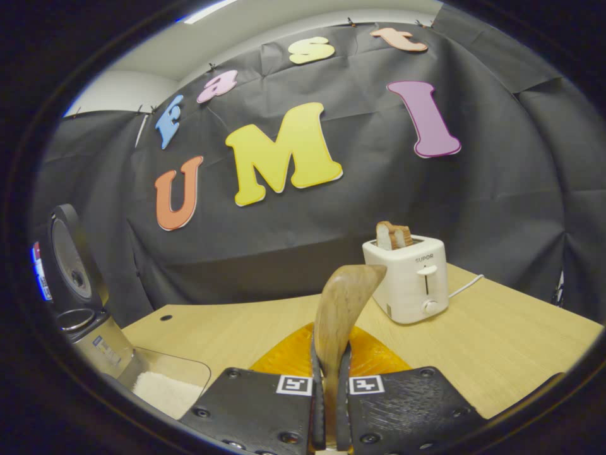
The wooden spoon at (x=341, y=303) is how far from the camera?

91 mm

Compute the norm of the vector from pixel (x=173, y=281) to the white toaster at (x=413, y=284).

950 mm

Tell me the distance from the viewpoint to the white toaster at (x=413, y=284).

304 mm

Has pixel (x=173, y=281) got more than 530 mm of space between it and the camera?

Yes

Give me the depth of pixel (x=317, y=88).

572 mm

